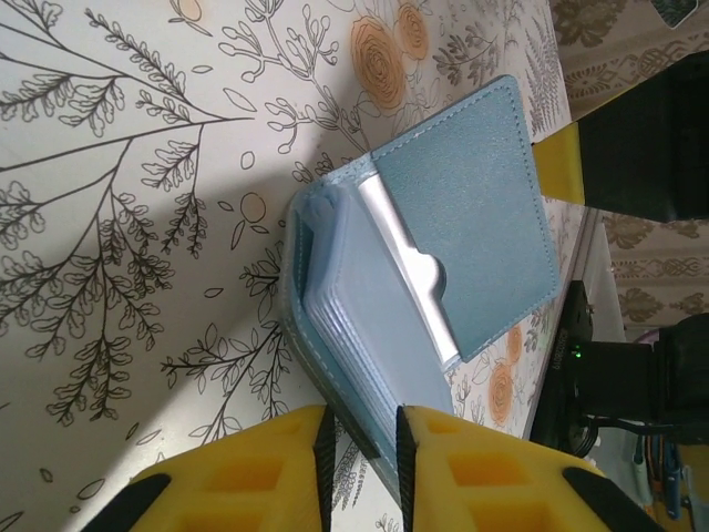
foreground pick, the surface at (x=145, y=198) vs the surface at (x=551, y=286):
The surface at (x=145, y=198)
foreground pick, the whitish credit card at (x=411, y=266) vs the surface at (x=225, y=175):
The surface at (x=225, y=175)
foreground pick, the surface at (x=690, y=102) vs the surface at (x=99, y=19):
The surface at (x=99, y=19)
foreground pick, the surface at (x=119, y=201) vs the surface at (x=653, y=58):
The surface at (x=119, y=201)
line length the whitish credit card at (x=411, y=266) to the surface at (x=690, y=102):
0.12 meters
